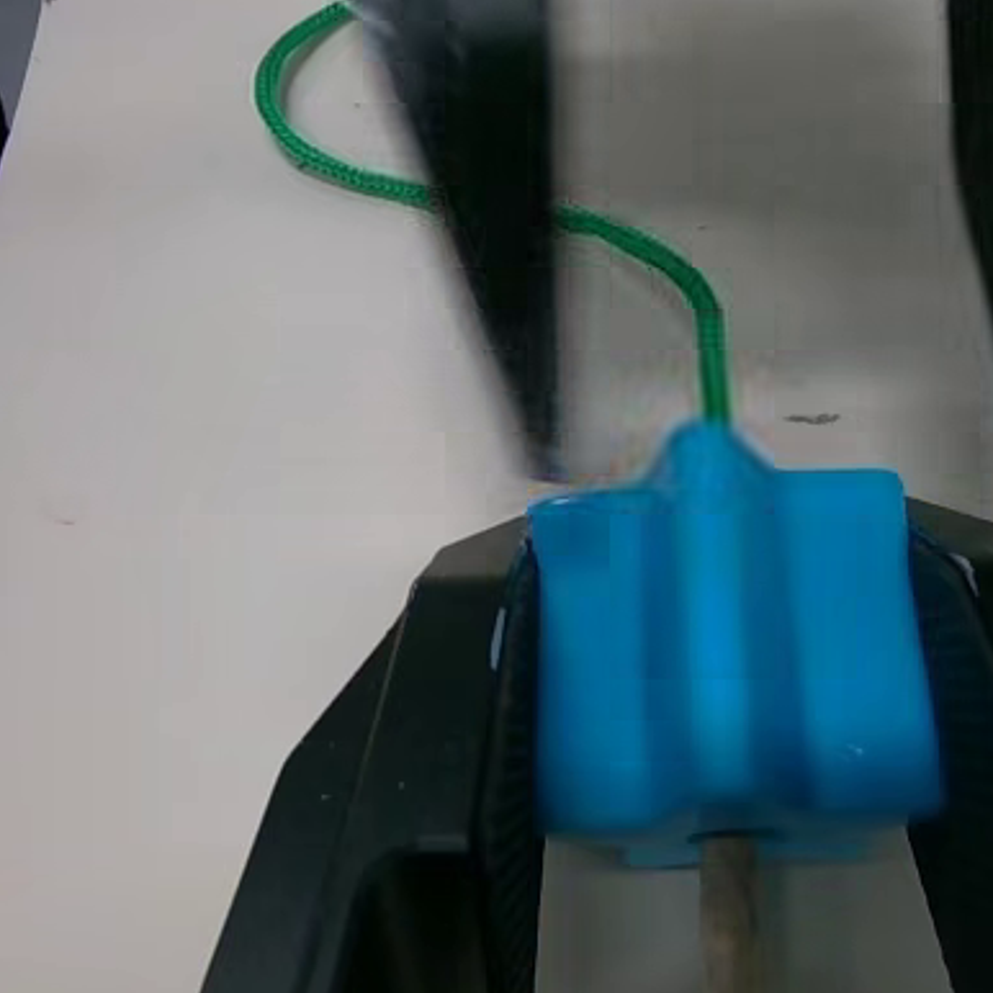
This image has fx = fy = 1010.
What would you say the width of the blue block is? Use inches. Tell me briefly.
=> Looks like 1.1 inches.
